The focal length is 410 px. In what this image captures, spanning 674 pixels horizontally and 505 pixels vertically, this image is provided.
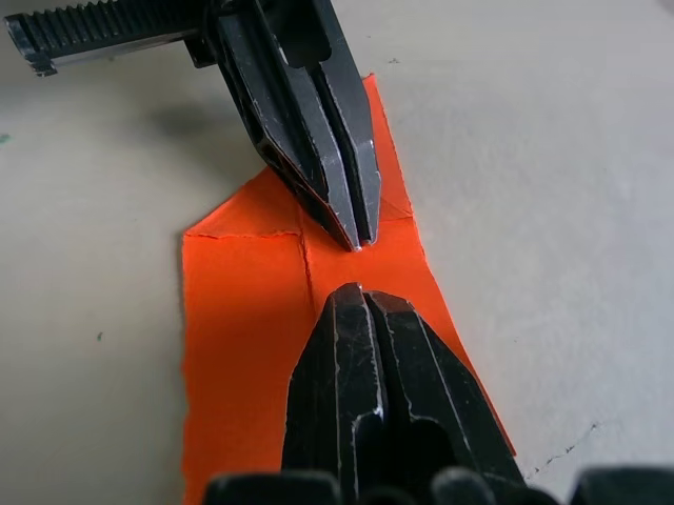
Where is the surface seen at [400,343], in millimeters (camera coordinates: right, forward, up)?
(11, 71, -16)

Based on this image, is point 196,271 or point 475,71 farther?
point 475,71

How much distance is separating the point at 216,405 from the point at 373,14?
0.177m

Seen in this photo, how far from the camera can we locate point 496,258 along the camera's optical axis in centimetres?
13.8

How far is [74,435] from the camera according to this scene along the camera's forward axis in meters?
0.096

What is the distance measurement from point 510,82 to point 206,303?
0.159 m

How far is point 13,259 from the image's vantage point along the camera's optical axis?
0.114 m

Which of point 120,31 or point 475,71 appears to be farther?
point 475,71

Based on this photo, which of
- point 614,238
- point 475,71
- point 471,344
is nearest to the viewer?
point 471,344

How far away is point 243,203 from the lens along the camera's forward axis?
0.435ft

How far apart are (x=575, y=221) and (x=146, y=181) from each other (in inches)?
5.95

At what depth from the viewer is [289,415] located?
0.062 m

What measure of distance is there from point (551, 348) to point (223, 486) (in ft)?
0.370

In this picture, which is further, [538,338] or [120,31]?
[538,338]

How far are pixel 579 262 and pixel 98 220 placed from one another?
158 mm

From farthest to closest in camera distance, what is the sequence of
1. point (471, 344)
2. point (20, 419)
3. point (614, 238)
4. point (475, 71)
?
1. point (475, 71)
2. point (614, 238)
3. point (471, 344)
4. point (20, 419)

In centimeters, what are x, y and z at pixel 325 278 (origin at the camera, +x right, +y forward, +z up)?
(-0.3, 12.4, -0.9)

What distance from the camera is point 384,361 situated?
69mm

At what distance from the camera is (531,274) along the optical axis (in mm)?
138

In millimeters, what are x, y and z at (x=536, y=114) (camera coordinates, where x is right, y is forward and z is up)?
(86, 176, 58)

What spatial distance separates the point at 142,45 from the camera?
0.109 metres

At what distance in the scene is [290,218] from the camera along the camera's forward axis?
0.132 m

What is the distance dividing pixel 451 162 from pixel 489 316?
60 millimetres
